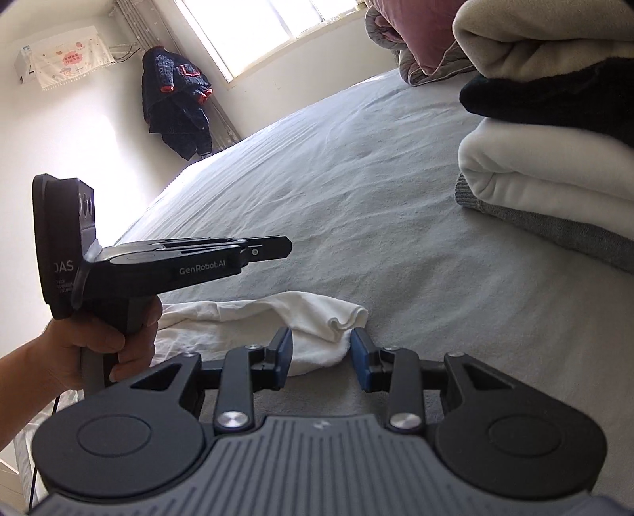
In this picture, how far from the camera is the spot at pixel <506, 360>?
It's about 4.3 inches away.

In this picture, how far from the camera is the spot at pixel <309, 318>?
It's about 6.6 inches away.

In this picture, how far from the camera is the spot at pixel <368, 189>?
It's about 11.5 inches away.

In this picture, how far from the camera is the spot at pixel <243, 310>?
It's about 7.9 inches away.

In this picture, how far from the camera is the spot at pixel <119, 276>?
It's about 5.5 inches away.

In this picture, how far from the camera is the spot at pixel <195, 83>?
It's about 80.1 inches away.

